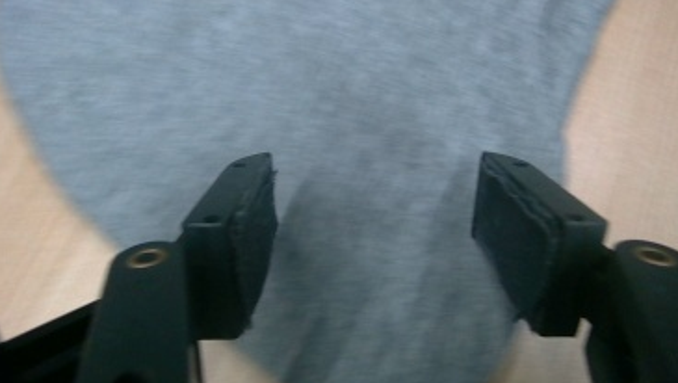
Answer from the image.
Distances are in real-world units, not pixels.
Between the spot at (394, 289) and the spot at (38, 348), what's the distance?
7.6 cm
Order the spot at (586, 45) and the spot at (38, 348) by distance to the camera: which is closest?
the spot at (38, 348)
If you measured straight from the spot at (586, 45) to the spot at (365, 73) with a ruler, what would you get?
7.5 cm
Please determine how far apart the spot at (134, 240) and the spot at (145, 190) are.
1.5 cm
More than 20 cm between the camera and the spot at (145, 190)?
no
